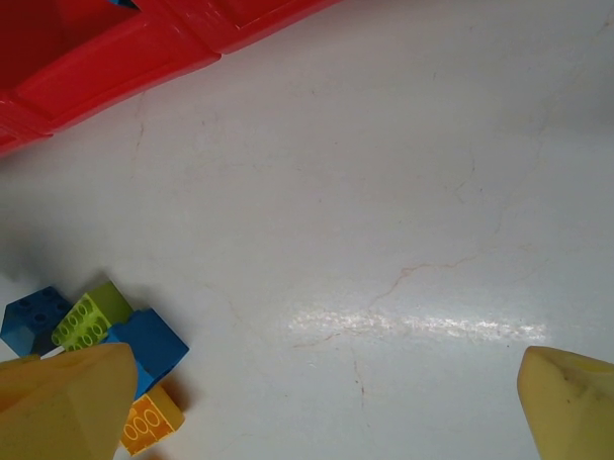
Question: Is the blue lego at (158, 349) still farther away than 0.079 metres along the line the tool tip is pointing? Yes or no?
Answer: Yes.

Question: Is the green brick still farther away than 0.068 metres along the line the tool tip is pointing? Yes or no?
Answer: Yes.

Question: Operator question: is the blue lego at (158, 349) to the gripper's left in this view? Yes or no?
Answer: Yes.

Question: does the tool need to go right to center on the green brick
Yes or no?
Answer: No.

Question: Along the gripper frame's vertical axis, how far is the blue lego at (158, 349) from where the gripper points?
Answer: Down: 0.109 metres.

